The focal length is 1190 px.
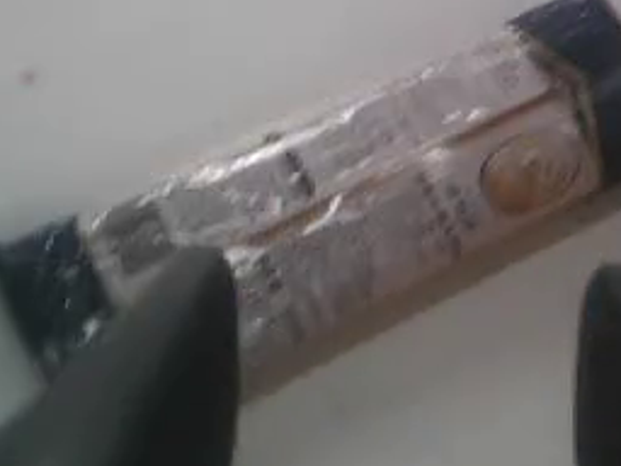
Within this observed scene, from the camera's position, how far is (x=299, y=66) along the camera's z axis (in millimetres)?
537

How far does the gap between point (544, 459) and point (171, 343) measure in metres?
0.397

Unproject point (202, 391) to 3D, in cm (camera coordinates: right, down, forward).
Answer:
(-0.8, 1.2, 9.9)

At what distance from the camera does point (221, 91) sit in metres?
0.533

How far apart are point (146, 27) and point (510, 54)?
165 mm

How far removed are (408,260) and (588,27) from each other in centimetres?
13.4

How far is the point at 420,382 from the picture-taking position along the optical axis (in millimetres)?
488

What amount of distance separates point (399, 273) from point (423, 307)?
22 millimetres

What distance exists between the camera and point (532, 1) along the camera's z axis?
1.797 ft

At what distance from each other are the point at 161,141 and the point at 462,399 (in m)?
0.167

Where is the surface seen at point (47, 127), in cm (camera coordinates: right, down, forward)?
(-11.3, -4.6, 52.7)

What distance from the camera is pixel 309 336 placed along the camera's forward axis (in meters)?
0.482

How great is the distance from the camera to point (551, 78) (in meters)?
0.502

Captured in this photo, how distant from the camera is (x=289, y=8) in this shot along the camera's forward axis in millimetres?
547

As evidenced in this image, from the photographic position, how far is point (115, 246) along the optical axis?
48.8 cm

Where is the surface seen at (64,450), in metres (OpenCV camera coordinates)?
(-0.016, 0.014, 0.087)

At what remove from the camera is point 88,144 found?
20.62 inches

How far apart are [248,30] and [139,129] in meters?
0.067
